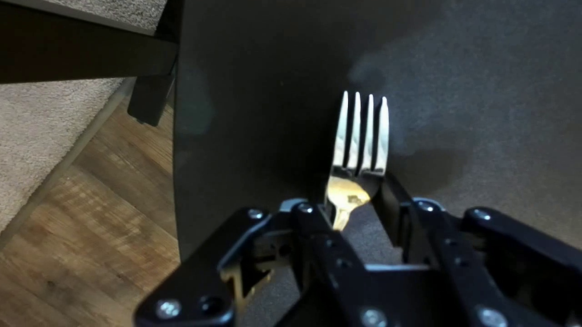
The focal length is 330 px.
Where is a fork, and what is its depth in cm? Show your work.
Position in the image: (358, 164)
Edges: (332, 158), (385, 167)
Apparent span = √((385 - 332)² + (167 - 158)²) = 54 px
Real span ≈ 2.4 cm
Depth = focal length · real span / apparent span = 330 · 2.4 / 54 = 14.7 cm
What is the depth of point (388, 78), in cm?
15.9
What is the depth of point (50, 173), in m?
0.97
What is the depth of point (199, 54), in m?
0.15
